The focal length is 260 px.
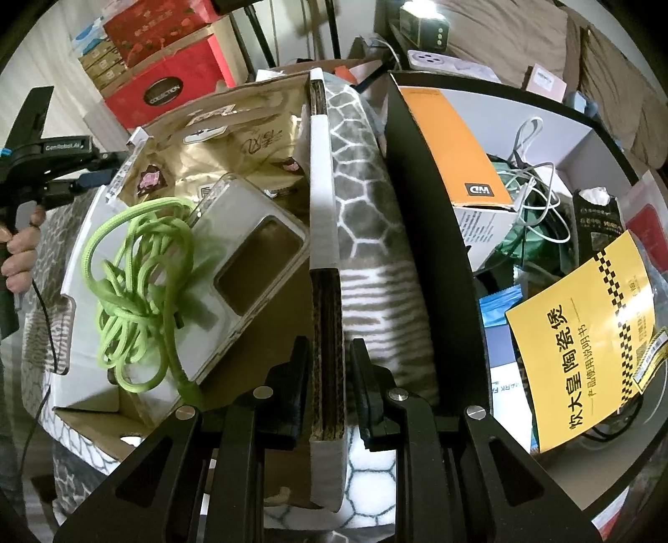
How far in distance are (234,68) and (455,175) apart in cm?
75.5

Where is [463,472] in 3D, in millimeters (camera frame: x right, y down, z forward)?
(38, 55, 49)

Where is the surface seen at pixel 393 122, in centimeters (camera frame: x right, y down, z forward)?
(5.1, -11.9, 16.7)

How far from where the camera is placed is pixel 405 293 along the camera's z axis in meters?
0.140

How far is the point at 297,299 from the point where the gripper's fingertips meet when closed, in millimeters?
32

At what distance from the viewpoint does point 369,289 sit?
144 mm

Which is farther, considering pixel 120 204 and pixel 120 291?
pixel 120 204

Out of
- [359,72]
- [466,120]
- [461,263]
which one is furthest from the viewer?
[359,72]

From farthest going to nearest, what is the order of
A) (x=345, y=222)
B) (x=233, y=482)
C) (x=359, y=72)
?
(x=359, y=72) → (x=345, y=222) → (x=233, y=482)

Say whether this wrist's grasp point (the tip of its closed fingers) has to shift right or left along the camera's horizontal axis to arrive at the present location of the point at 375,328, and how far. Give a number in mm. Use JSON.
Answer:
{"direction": "right", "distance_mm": 25}

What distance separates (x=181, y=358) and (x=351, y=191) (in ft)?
0.507

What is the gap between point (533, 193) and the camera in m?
0.148

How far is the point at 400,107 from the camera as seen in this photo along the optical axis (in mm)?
143

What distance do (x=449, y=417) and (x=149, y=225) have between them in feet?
0.531

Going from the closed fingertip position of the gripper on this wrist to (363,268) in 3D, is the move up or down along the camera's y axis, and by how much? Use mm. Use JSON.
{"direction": "up", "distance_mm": 42}

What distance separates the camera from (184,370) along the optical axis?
0.418 ft

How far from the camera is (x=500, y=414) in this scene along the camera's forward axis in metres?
0.116

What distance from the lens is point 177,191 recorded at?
5.49 inches

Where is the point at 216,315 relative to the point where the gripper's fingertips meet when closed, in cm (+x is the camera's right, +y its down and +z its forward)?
(-6.1, -1.6, 0.1)

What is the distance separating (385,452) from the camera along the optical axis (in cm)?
10.8

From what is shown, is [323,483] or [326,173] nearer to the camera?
[323,483]

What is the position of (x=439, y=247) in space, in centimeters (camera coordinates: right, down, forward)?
(5.3, -1.5, 11.3)

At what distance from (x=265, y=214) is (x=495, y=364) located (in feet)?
0.533

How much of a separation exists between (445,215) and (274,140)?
9.8 centimetres

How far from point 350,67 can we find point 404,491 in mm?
778

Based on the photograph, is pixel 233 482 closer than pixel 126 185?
Yes

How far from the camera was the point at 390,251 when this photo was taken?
5.94 inches
